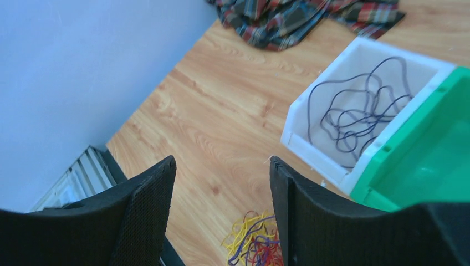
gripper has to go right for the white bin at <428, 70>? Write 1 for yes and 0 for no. 1
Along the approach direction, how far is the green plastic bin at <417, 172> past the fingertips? Roughly 71 millimeters
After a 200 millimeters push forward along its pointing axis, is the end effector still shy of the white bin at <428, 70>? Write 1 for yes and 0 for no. 0
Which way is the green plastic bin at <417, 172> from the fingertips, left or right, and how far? Right by 235 millimeters
